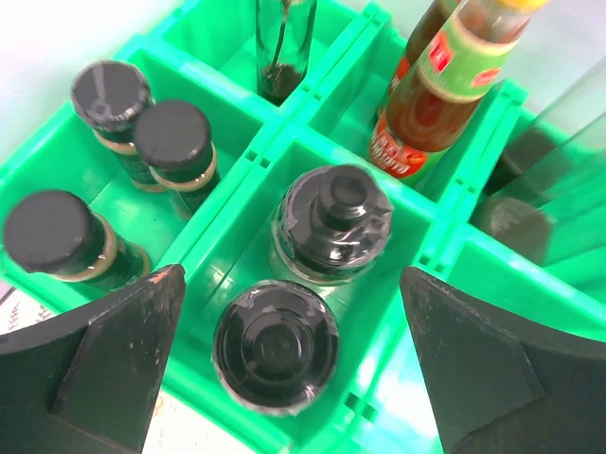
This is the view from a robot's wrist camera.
* **d(point column 234, row 34, the red-labelled sauce bottle at column 436, row 95):** 8.4 inches
* **real distance point column 430, row 332 to point column 424, row 165:** 6.3 inches
* **the red-labelled sauce bottle at column 436, row 95 z distance from camera:** 7.9 inches
* **distance from camera to point column 68, row 343:** 3.0 inches
* **point column 68, row 343 distance from point column 499, row 46:** 8.0 inches
* **point column 499, row 46 depth value:** 6.8 inches
* **relative depth point column 199, row 18 wrt point column 430, row 332:** 6.3 inches
